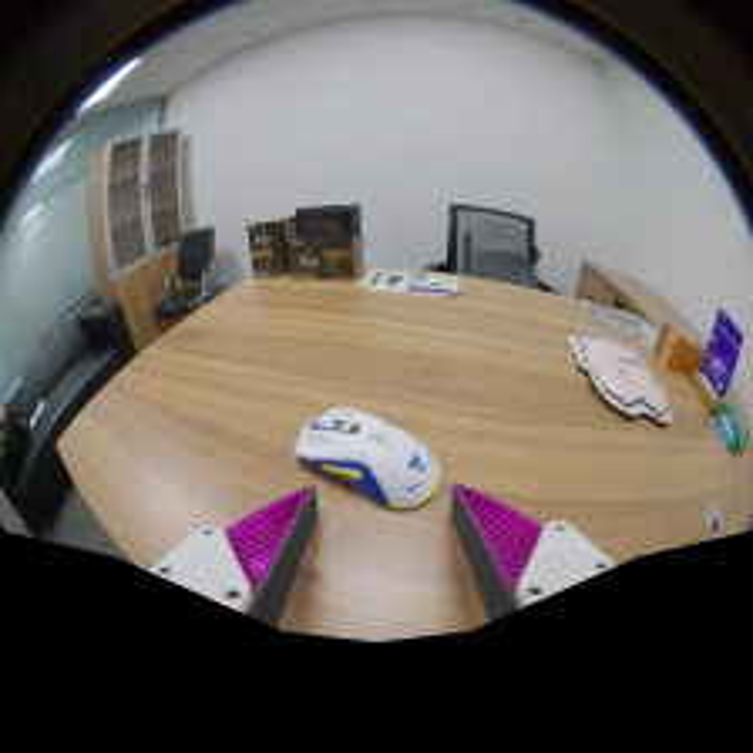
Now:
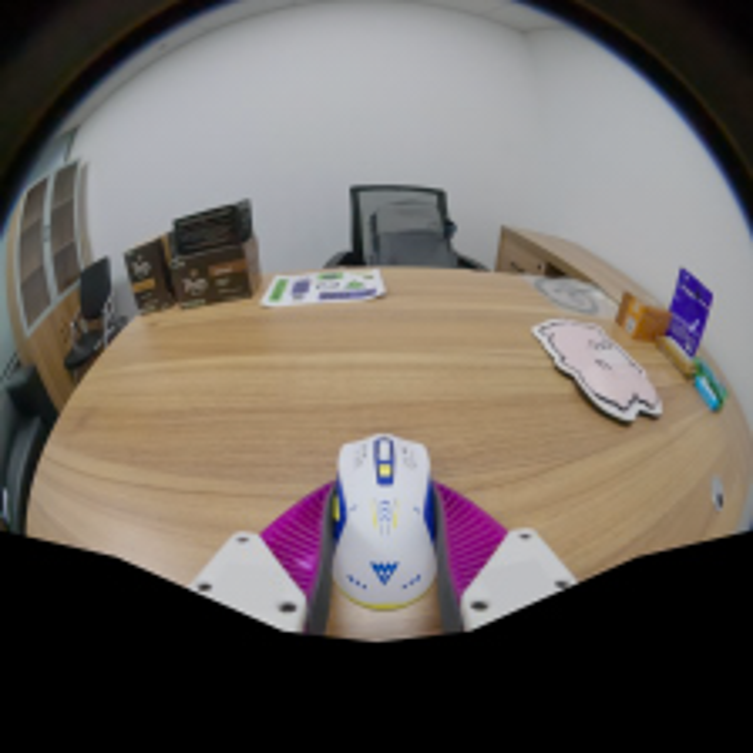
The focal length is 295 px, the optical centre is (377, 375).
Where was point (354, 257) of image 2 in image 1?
[447, 267]
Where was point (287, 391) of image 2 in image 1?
[369, 339]
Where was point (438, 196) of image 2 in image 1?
[529, 224]
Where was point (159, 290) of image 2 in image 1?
[276, 261]
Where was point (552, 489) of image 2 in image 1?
[541, 435]
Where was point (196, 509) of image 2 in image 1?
[285, 390]
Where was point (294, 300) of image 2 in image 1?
[386, 287]
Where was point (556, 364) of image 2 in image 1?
[578, 362]
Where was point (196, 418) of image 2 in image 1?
[299, 344]
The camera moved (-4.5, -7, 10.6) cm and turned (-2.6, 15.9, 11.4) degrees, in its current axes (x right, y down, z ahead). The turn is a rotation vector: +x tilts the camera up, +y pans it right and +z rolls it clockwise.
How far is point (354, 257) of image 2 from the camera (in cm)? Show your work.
In image 1: (447, 267)
Lens distortion: too large to triangulate
Depth by eye ≈ 113.7 cm
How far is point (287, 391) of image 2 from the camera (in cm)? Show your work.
In image 1: (369, 339)
Lens distortion: small
With the camera's turn undone = (369, 339) rotated by (2.6, -15.9, -11.4) degrees = (275, 334)
Disparity in y = 334 − 391 = -57 px
Pixels from centre = 334 − 375 = -41 px
Depth = (focal length × move down − pixels from centre × move ahead) ÷ disparity = (295 × (-7) − (-41) × 10.6) ÷ (-57) = (-2065 − (-434.6)) ÷ (-57) = -1630.4 ÷ (-57) = 28.6 cm
